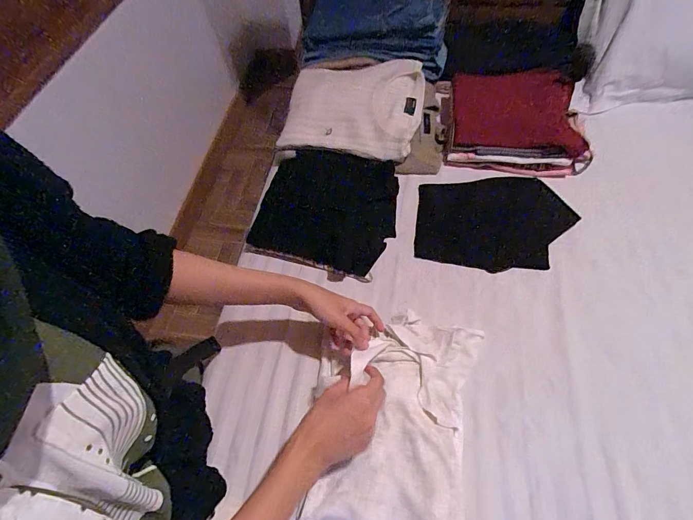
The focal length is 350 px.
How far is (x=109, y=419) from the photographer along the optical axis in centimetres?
20.7

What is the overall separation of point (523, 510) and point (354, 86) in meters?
0.76

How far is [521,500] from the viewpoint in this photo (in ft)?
1.45

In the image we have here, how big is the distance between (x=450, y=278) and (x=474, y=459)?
0.26 m

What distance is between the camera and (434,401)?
477 mm

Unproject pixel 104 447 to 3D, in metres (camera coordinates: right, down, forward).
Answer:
(-0.141, 0.109, 0.204)

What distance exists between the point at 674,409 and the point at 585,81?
2.112ft

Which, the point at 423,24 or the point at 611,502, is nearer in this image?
the point at 611,502

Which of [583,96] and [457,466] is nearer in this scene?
[457,466]

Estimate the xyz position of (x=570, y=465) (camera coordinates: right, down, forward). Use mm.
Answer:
(295, 270, 461)

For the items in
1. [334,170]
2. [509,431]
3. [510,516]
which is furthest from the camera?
[334,170]

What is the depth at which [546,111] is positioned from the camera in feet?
2.25

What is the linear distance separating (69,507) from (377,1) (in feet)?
2.80

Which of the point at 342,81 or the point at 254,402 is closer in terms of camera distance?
the point at 254,402

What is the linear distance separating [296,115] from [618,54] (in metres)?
0.64

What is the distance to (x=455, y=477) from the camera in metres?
0.43

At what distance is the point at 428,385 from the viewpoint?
48.4cm

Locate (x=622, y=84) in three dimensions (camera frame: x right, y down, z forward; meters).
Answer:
(0.553, -0.351, 0.703)

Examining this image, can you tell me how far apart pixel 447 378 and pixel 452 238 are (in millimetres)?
247

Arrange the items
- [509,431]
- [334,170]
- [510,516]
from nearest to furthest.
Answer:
[510,516]
[509,431]
[334,170]

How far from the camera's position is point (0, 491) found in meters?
0.16

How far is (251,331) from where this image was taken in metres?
0.56

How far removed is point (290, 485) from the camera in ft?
1.12
